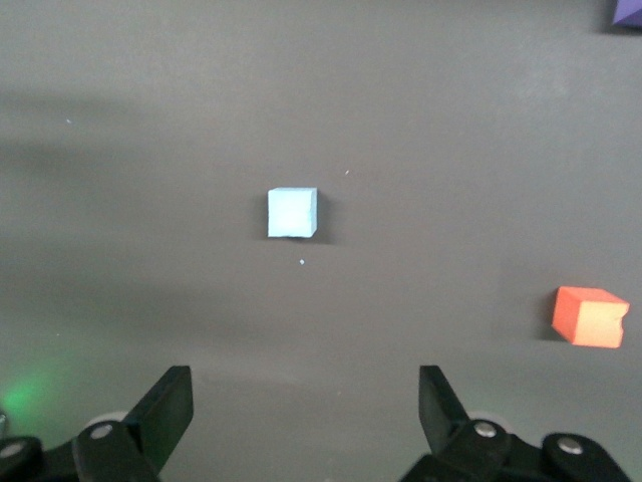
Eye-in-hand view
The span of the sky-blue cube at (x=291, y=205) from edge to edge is 2.5in.
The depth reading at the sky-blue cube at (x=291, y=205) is 20.0in.
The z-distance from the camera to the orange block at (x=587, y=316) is 19.8in.
